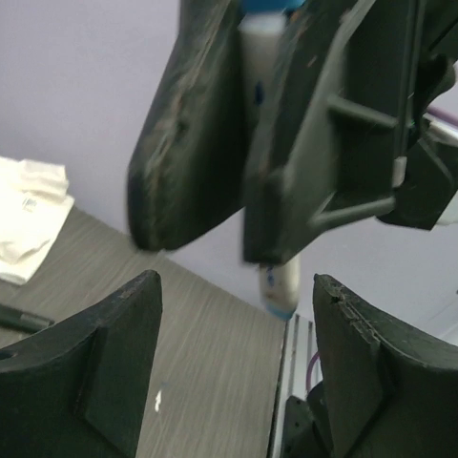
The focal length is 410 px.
To correct an aim that landed on the green-capped highlighter located at 1,313 when the white-bodied pen located at 262,68 was the target, which way in the image should it move, left or right?
right
Excluding the object nearer the right edge of the view, which one remains, the white-bodied pen located at 262,68 or the green-capped highlighter located at 1,313?
the green-capped highlighter
Does reaching the white-bodied pen located at 262,68 with the camera take a longer move than reaching the green-capped highlighter located at 1,313?
no
